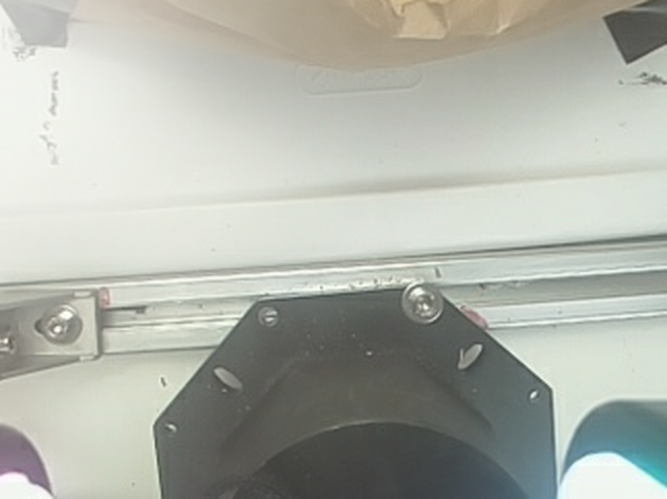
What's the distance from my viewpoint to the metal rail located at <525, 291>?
0.262 meters
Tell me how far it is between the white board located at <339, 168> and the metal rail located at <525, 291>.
0.084 meters
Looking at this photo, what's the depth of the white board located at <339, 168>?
0.256 meters
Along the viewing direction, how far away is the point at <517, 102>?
0.256 meters
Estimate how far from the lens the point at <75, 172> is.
0.251 meters
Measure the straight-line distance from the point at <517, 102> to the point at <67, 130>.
0.170 meters
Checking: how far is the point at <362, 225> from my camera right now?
0.256 meters
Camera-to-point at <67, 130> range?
0.250 meters
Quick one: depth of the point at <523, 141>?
0.257 meters
